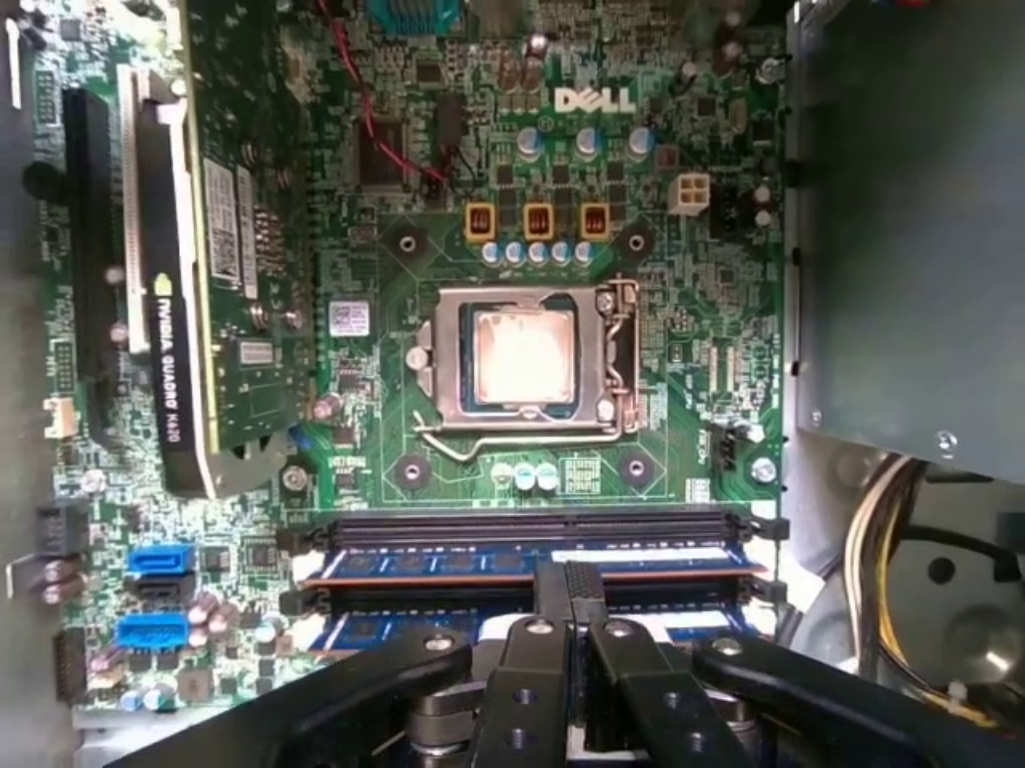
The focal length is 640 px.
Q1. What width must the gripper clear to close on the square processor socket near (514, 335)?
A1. ~3.2 cm

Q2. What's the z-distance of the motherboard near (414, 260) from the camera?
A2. ~20.7 cm

